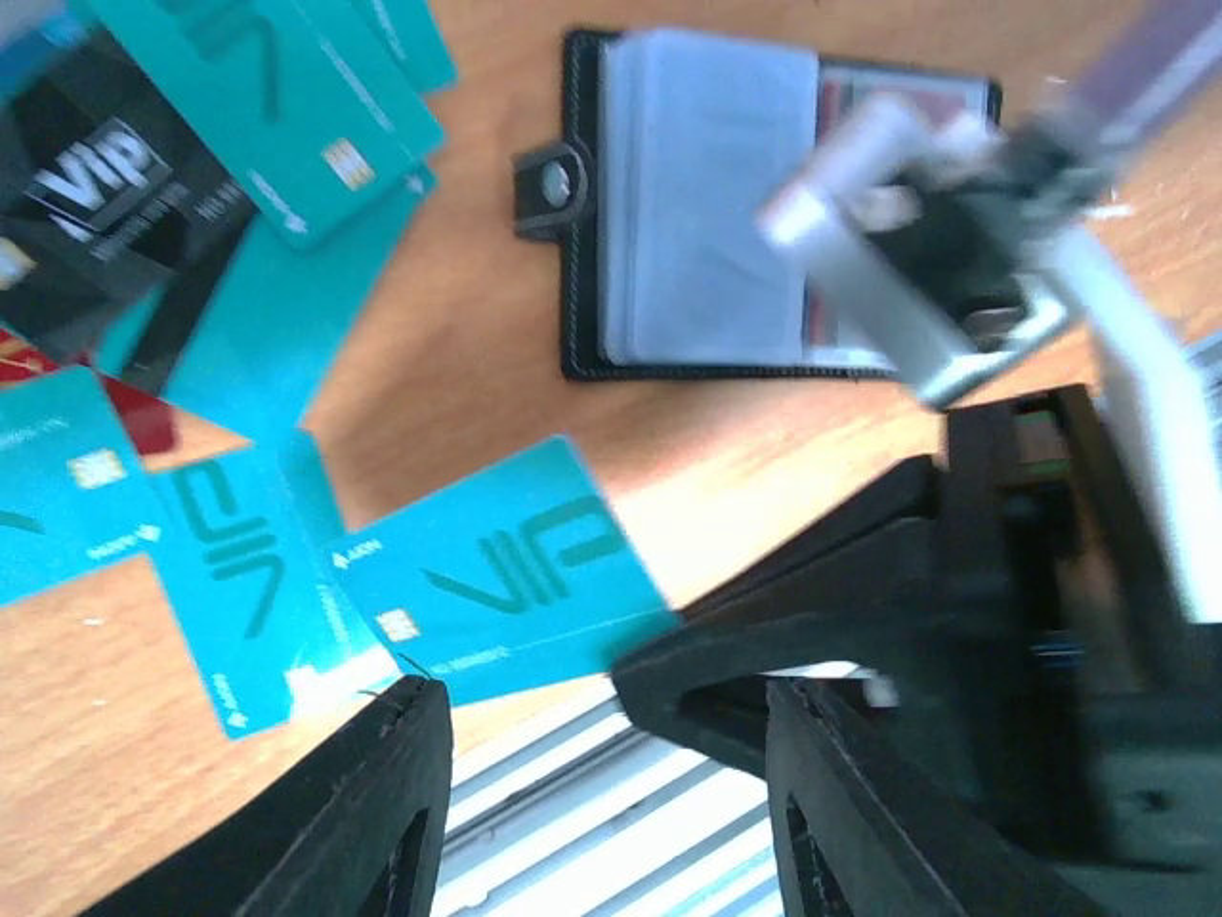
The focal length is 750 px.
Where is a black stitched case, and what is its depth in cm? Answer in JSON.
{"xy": [558, 172], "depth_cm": 18.7}
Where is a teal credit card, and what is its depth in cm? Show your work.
Position in the image: (506, 583)
Edge pixels: (452, 486), (546, 683)
Size in pixels = √((546 - 452)² + (683 - 486)²) = 218 px
Physical size ≈ 5.0 cm
Distance from the camera = focal length · physical size / size in pixels = 750 · 5.0 / 218 = 17.2 cm
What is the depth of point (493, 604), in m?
0.168
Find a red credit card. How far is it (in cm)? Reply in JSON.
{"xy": [146, 415], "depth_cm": 20.5}
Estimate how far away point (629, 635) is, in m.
0.159
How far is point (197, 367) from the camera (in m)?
0.206
